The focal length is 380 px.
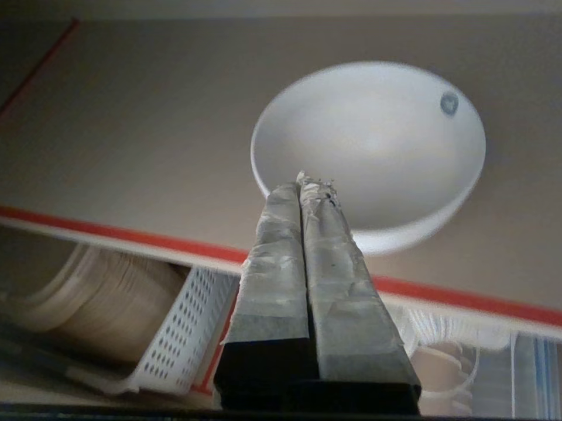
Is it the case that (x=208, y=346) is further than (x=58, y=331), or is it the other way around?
(x=208, y=346)

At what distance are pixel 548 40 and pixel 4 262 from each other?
22.31 inches

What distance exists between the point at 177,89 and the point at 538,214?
300 millimetres

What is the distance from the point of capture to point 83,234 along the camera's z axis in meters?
0.285

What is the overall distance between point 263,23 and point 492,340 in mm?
406

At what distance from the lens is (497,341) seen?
15.81 inches

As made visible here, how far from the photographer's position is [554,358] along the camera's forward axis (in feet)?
1.130

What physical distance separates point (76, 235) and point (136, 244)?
0.206ft

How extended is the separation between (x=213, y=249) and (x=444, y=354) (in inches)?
11.88

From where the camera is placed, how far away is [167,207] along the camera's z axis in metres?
0.273

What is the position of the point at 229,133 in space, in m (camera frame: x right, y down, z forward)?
(-0.042, -0.062, 0.302)

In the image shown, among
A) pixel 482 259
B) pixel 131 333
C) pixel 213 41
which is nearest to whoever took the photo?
pixel 482 259

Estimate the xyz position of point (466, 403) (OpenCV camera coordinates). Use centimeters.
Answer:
(18.1, 18.9, 37.0)

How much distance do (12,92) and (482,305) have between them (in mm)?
497

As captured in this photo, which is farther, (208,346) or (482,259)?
(208,346)

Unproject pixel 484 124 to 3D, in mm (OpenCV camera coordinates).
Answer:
(140, -59, 264)

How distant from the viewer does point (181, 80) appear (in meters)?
0.353

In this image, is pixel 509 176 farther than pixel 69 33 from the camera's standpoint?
No

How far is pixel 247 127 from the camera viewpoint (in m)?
0.301

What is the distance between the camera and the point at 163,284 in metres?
0.489

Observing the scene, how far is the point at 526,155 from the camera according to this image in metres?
0.246

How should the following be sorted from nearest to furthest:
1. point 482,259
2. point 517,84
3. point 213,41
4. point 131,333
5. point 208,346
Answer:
1. point 482,259
2. point 517,84
3. point 213,41
4. point 131,333
5. point 208,346

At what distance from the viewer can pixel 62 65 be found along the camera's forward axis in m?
0.416
